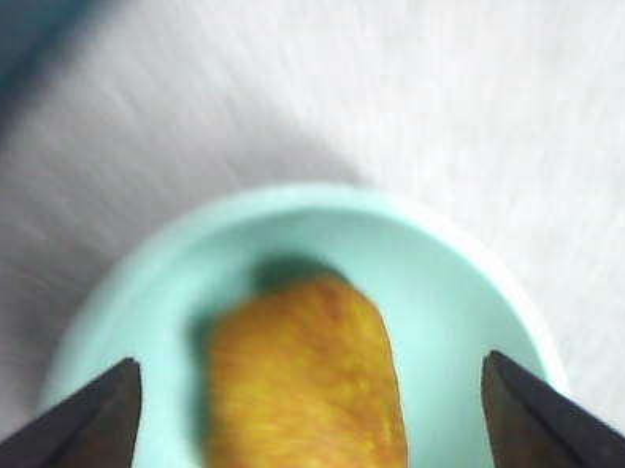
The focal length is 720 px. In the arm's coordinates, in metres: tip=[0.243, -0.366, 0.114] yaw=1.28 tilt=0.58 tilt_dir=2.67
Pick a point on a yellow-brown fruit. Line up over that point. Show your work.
Yellow-brown fruit: at (306, 438)
Going straight down, the gripper lands at: (294, 371)
Offset right in the image: about 0.004 m
Offset up in the image: about -0.016 m
Image right, in the arm's axes = (cos(yaw), sin(yaw)) = (cos(1.28), sin(1.28)) = (0.287, 0.958)
Image up, in the arm's axes = (-sin(yaw), cos(yaw)) = (-0.958, 0.287)
Move = offset right * image right + offset up * image up = 0.004 * (0.287, 0.958) + (-0.016) * (-0.958, 0.287) = (0.016, -0.001) m
Goal = tip + move = (0.243, -0.366) + (0.016, -0.001) = (0.259, -0.367) m
Distance to move = sqrt(0.016^2 + (-0.001)^2) = 0.016 m
Lined up to begin with (within 0.02 m)? 0.016 < 0.02, so yes
